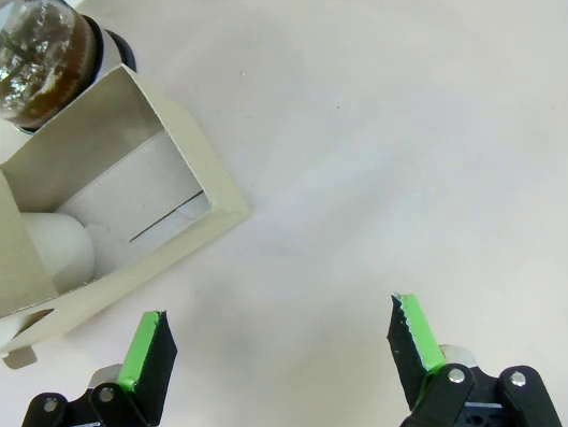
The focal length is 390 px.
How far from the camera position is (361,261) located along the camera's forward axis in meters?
0.23

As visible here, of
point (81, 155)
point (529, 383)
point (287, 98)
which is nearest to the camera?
point (529, 383)

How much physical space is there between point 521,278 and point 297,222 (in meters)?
0.15

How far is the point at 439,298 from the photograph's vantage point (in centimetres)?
22.8

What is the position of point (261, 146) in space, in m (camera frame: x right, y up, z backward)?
(-0.014, 0.043, -0.248)

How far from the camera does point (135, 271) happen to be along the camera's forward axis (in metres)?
0.19

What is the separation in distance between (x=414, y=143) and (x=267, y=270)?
12.3 cm

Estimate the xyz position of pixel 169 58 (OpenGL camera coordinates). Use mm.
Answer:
(-84, 113, -261)

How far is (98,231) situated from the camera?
258 mm

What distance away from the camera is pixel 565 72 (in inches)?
8.87

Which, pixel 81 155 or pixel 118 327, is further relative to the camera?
pixel 118 327

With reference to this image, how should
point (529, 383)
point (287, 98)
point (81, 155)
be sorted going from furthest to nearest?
point (287, 98) > point (81, 155) > point (529, 383)

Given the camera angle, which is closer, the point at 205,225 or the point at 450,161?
the point at 205,225

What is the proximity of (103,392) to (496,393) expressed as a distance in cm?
10.4

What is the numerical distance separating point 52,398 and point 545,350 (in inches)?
11.03

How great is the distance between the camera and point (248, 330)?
0.789ft

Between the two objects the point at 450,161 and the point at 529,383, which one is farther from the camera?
the point at 450,161

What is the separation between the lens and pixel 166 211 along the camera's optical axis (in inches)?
9.94

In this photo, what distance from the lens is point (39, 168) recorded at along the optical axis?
0.653 ft

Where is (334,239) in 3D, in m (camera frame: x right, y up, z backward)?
(0.031, -0.016, -0.238)

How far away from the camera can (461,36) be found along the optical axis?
0.24 metres

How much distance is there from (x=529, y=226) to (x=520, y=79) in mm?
104

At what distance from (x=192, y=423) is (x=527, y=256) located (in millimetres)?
254
